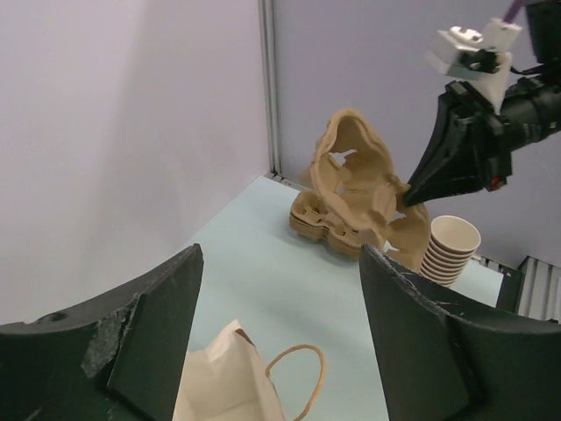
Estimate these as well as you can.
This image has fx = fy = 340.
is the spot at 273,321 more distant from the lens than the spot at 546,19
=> Yep
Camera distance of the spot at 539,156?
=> 678 mm
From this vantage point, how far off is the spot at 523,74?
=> 312 mm
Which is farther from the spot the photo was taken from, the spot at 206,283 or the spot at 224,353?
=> The spot at 206,283
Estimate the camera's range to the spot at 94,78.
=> 543 mm
